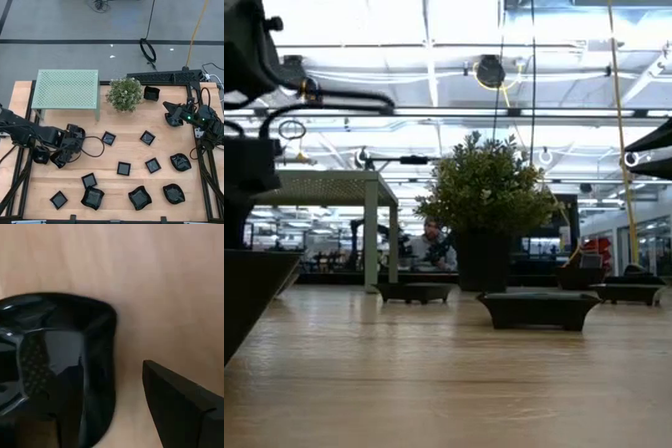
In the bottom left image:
Query: Could you estimate how far the wavy plate at [42, 361] is from the fingertips of the gripper? (in millimeters) Just the number.
Result: 36
